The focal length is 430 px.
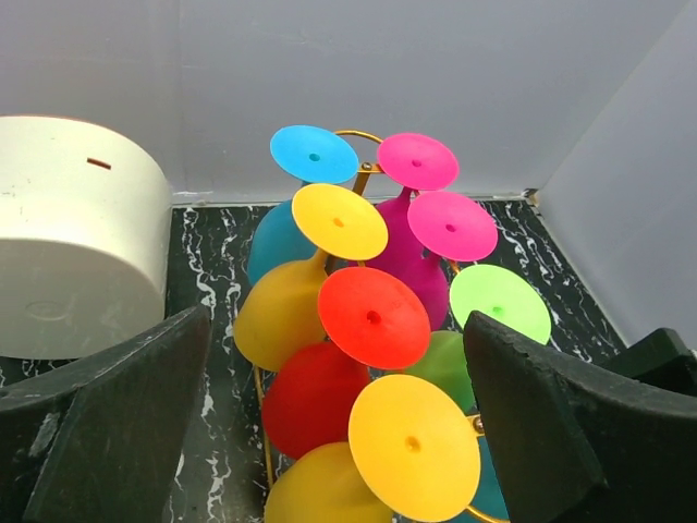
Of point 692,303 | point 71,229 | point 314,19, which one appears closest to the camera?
point 71,229

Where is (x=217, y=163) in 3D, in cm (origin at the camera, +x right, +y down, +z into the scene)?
(-21.0, -17.2, 72.8)

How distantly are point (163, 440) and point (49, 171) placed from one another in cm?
38.7

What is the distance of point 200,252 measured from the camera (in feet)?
2.250

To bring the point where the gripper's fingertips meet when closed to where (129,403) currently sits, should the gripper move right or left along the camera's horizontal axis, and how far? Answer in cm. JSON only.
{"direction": "left", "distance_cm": 4.5}

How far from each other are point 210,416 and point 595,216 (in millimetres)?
806

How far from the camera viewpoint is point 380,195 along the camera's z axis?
0.870m

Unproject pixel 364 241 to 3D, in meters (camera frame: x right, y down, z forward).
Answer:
(0.017, -0.016, 0.303)

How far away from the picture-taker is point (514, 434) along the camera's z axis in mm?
106

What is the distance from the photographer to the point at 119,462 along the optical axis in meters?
0.091

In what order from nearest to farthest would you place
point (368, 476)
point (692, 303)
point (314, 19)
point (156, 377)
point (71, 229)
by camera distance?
point (156, 377) < point (368, 476) < point (71, 229) < point (314, 19) < point (692, 303)

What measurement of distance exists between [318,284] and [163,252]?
0.247 metres

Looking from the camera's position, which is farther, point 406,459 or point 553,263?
point 553,263

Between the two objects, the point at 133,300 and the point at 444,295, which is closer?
the point at 444,295

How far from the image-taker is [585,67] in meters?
0.751

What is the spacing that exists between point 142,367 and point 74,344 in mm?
487

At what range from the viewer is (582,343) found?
0.734 metres

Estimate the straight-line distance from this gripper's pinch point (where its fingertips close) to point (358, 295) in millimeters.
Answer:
119

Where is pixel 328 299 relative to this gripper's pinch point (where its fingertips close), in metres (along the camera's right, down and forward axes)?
(-0.005, 0.002, 0.108)

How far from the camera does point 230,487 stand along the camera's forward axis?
0.488 meters

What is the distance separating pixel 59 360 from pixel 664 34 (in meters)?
1.059

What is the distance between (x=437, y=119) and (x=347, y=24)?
250 millimetres

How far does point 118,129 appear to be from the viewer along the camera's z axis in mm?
636

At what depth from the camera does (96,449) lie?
82mm

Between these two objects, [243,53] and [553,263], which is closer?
[243,53]

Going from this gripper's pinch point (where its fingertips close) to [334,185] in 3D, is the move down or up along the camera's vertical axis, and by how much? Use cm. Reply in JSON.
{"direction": "up", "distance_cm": 7.9}

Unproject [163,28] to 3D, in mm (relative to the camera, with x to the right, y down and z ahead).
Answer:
(-230, -306, 549)
